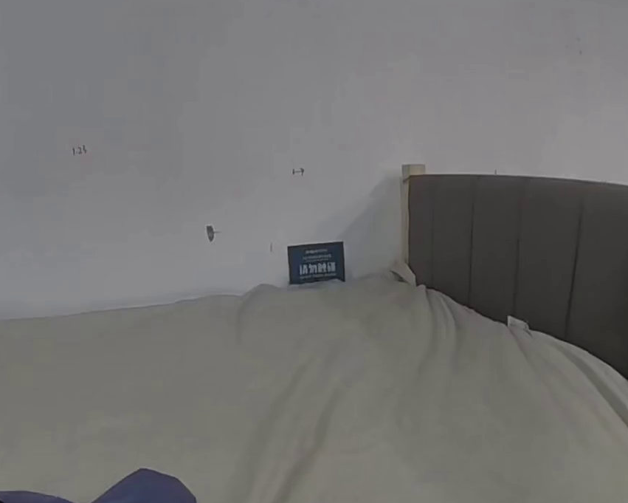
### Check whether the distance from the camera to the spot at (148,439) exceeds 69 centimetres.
no

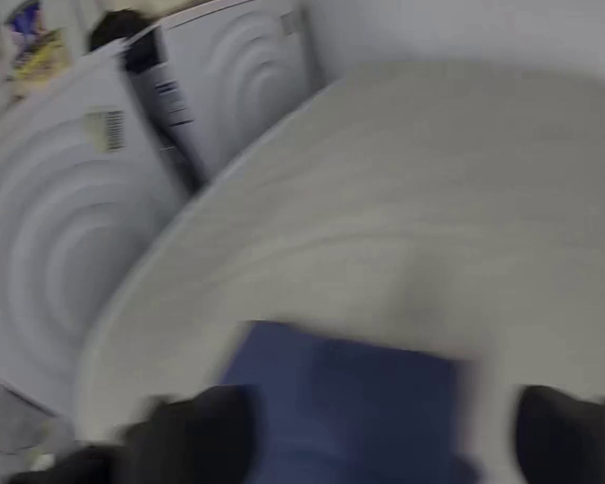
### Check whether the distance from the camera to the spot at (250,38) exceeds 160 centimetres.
no

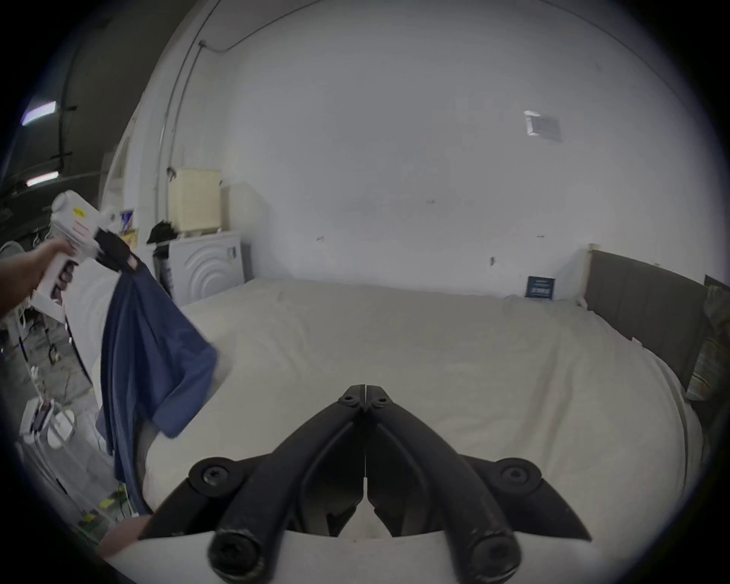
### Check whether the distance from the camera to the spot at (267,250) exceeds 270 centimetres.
no

